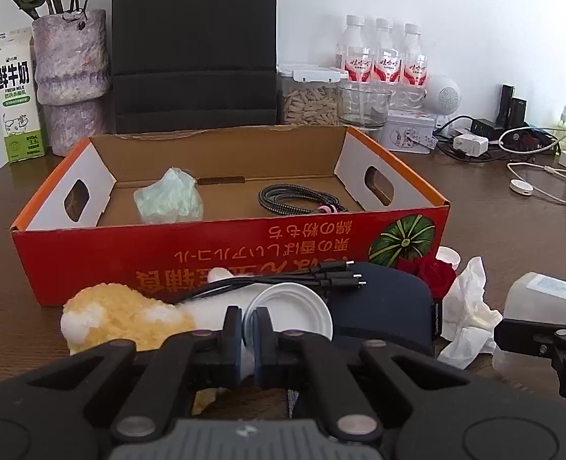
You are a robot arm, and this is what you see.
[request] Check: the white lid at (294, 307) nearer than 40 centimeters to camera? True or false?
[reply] True.
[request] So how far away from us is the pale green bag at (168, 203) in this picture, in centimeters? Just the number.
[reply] 31.3
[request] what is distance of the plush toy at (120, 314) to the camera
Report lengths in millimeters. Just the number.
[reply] 181
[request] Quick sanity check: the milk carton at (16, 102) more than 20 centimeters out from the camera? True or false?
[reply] True.
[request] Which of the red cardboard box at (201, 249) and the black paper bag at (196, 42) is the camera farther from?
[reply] black paper bag
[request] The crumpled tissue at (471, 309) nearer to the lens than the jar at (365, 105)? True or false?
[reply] True.
